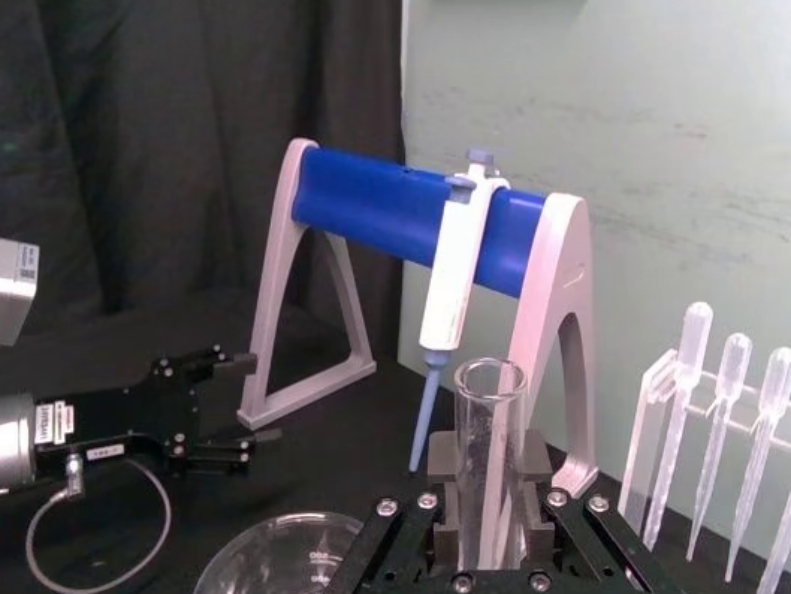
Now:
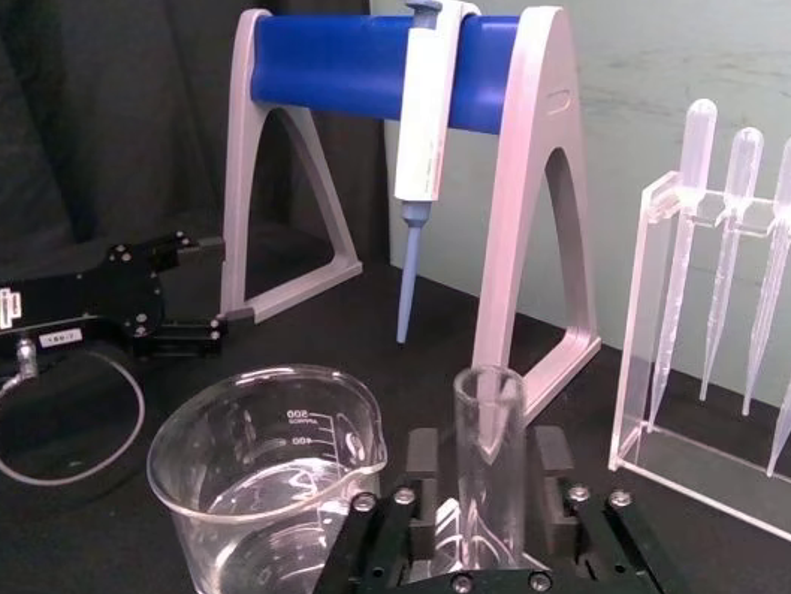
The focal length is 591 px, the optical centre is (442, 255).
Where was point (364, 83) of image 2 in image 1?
[398, 227]
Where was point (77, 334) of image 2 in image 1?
[120, 449]
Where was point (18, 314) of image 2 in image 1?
[71, 430]
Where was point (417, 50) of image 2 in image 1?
[451, 221]
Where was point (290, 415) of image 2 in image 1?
[313, 556]
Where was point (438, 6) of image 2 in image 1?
[473, 185]
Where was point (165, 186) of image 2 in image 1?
[193, 263]
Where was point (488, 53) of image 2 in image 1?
[514, 225]
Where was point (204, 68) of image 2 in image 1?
[242, 157]
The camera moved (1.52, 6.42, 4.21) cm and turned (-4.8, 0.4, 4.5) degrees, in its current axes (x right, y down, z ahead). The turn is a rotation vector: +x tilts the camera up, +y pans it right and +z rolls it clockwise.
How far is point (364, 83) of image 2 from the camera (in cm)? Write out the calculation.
Same point in image 1: (398, 227)
Lens distortion: small
Without the rotation = (398, 227) rotated by (4.8, -0.4, -4.5) degrees = (389, 181)
Shift in y = 181 - 83 = 98 px
Pixels from centre = 181 - 255 = -74 px
Depth = (focal length · move down - pixels from centre · move ahead) / shift = (591 · 6.42 - (-74) · 4.21) / 98 = (3794.22 - (-311.54)) / 98 = 4105.76 / 98 = 41.9 cm
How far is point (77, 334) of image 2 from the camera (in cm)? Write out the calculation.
Same point in image 1: (120, 449)
Lens distortion: small
Without the rotation = (120, 449) rotated by (4.8, -0.4, -4.5) degrees = (137, 420)
Shift in y = 420 - 334 = 86 px
Pixels from centre = 420 - 255 = 165 px
Depth = (focal length · move down - pixels from centre · move ahead) / shift = (591 · 6.42 - 165 · 4.21) / 86 = (3794.22 - 694.65) / 86 = 3099.57 / 86 = 36.0 cm
